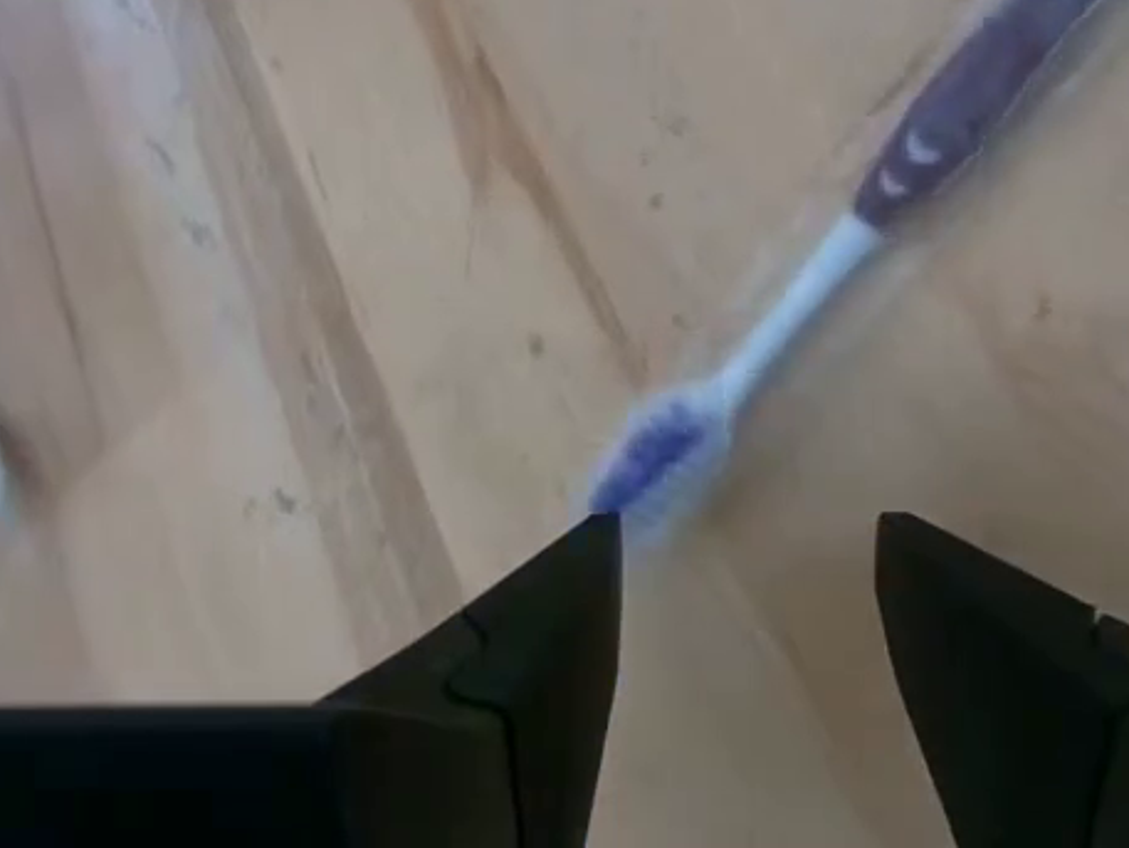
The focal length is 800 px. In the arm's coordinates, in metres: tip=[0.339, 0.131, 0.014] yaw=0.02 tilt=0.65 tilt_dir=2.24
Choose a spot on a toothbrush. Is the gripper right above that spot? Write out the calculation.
Toothbrush: pixel (663, 463)
Going straight down, the gripper lands at: (774, 539)
Error right in the picture ≈ -0.018 m
Error up in the picture ≈ 0.012 m
Picture right, in the arm's axes = (cos(yaw), sin(yaw)) = (cos(0.02), sin(0.02)) = (1.000, 0.020)
Picture up, in the arm's axes = (-sin(yaw), cos(yaw)) = (-0.020, 1.000)
Move = error right × picture right + error up × picture up = -0.018 × (1.000, 0.020) + 0.012 × (-0.020, 1.000) = (-0.018, 0.012) m
New position = tip + move = (0.339, 0.131) + (-0.018, 0.012) = (0.321, 0.143) m
Length of the move = √((-0.018)² + 0.012²) = 0.022 m
Lined up (within 0.02 m)? 0.022 ≥ 0.02, so no
